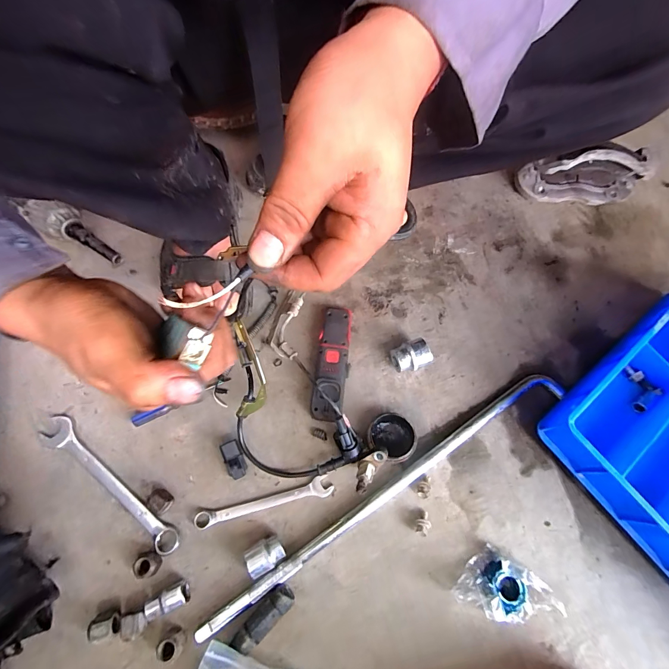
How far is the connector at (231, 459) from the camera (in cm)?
40.3
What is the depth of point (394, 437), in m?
0.41
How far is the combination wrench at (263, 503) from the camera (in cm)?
39.6
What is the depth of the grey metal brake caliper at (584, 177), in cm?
56.7
